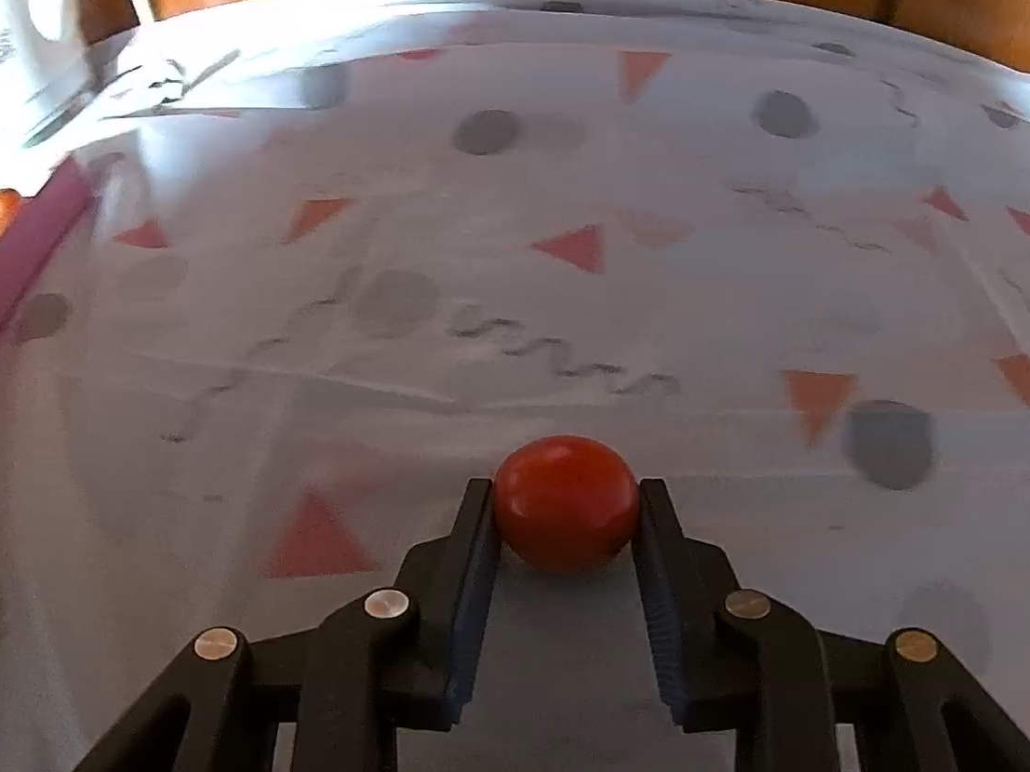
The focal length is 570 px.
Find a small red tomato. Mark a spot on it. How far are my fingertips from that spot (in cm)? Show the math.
Where the fingertips would meet: at (568, 499), depth ≈ 12.9 cm
Small red tomato: at (564, 492), depth ≈ 10.6 cm
Forward = object depth − fingertip depth = 10.6 − 12.9 = -2.3 cm
Right of the fingertips ≈ -0.1 cm
Down from the fingertips ≈ -0.8 cm
Total distance = √(forward² + right² + down²) = √((-2.3)² + (-0.1)² + (-0.8)²) = 2.4 cm
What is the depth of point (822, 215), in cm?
20.8
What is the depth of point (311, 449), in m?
0.14
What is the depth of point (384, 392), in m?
0.15
